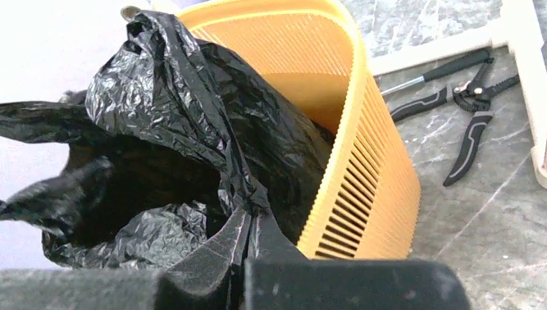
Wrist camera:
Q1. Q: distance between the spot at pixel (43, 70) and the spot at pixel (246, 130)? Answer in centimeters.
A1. Approx. 62.6 cm

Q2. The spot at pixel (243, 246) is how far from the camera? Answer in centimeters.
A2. Approx. 9.6 cm

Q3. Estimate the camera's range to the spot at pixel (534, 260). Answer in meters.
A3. Approx. 0.366 m

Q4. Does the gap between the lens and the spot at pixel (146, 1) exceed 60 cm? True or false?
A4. False

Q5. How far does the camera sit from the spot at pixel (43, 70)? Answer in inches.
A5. Approx. 25.8 in

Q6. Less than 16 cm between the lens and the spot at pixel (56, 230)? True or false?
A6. False

